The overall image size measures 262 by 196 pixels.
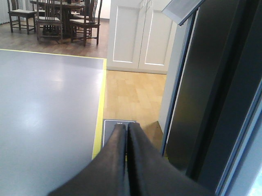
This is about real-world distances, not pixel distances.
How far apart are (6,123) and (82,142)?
2.141 ft

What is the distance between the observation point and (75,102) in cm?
202.0

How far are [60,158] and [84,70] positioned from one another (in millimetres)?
1717

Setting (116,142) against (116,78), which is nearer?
(116,142)

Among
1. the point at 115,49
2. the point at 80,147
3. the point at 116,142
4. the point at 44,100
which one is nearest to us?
the point at 116,142

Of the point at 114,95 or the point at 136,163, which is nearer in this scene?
the point at 136,163

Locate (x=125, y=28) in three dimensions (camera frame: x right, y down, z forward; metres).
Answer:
(0.001, -0.824, 2.612)

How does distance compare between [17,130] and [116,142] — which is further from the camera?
[17,130]

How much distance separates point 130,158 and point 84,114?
5.813 ft

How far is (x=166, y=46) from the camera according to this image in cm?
281.6

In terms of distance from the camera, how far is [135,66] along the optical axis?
287.8 centimetres

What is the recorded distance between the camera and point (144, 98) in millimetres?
2228

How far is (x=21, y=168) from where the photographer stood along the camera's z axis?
1240mm

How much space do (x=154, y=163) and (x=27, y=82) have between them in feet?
8.381

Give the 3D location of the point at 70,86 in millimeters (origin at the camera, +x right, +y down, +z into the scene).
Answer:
(-630, -57, 2360)

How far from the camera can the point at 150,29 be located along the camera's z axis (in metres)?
2.657

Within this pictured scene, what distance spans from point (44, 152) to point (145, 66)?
189.7cm

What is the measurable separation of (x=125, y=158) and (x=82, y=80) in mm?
2525

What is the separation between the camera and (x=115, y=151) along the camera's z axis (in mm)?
85

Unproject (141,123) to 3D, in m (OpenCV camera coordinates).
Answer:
(0.144, 0.278, 1.774)

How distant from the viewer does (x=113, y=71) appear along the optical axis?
2.918 meters

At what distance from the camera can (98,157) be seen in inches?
3.17

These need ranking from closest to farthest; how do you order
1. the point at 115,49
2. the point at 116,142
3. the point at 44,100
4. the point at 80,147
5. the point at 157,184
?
the point at 157,184 → the point at 116,142 → the point at 80,147 → the point at 44,100 → the point at 115,49
